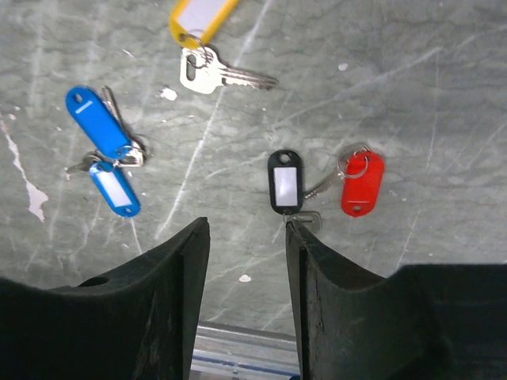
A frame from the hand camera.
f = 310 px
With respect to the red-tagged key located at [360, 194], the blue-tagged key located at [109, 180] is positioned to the left in the frame.
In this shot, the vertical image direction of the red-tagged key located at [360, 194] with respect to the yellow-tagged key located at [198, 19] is down.
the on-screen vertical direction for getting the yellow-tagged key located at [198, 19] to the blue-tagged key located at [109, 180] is down
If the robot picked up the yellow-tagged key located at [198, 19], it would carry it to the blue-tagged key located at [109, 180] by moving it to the left in the frame.
